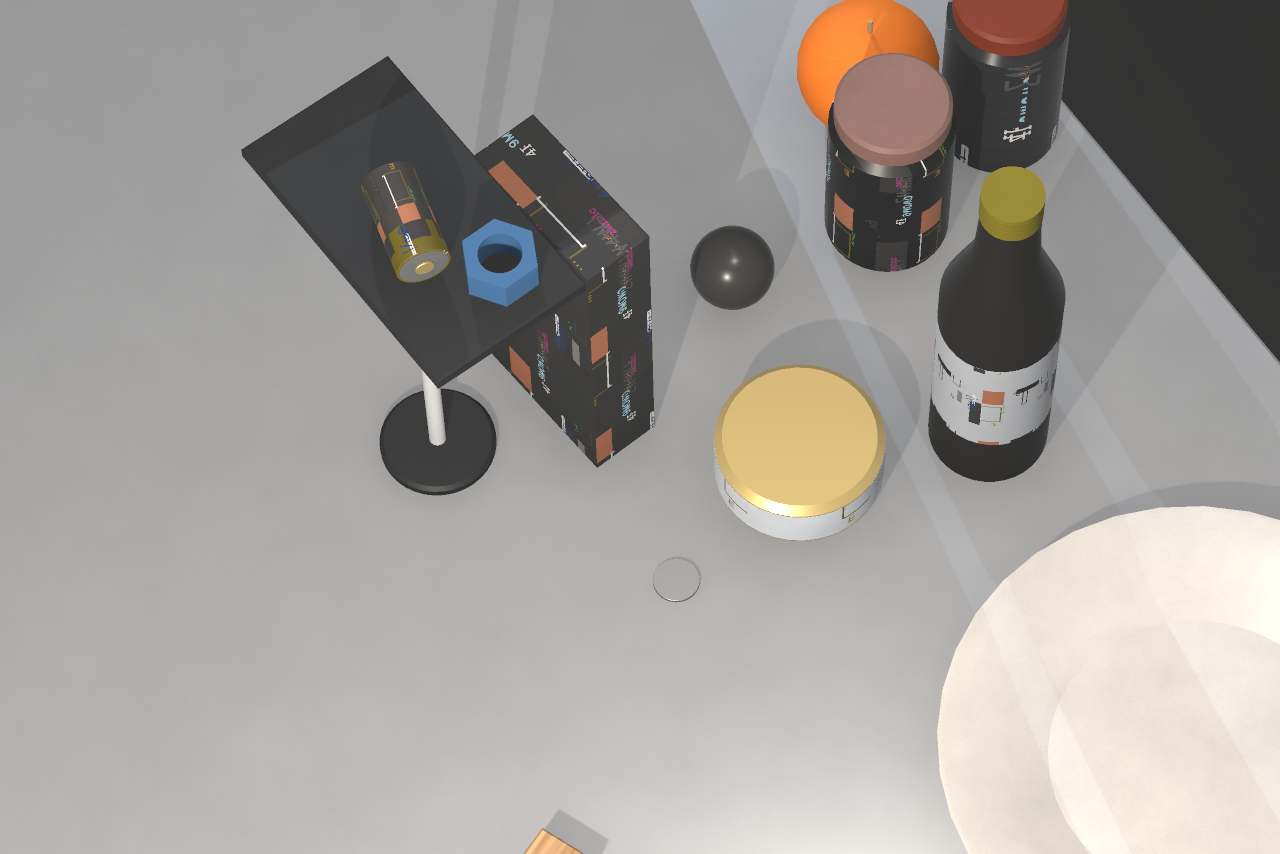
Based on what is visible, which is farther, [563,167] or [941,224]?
[941,224]

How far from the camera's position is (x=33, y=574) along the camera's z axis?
2337mm

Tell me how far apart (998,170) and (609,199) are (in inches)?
7.25

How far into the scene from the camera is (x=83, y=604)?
2.329 m

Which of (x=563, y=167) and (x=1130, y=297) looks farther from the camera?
(x=1130, y=297)

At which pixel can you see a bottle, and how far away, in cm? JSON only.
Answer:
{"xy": [997, 337], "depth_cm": 222.6}

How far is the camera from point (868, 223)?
2363mm

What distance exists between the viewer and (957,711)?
7.460 feet

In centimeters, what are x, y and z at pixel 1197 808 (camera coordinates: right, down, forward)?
(26.8, 18.3, 226.5)

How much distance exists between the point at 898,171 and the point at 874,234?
0.060 meters

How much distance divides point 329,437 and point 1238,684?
469 mm

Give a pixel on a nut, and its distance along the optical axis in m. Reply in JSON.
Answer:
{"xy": [494, 243], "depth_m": 2.146}

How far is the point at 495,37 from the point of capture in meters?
2.479

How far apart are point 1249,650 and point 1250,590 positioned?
30 millimetres

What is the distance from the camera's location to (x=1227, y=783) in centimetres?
227.1

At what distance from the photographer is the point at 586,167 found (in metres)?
2.441

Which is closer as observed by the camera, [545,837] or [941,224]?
[545,837]

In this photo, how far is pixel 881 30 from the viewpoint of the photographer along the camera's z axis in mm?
2398

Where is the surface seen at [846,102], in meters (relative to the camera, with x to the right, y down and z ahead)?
(0.101, -0.159, 2.317)
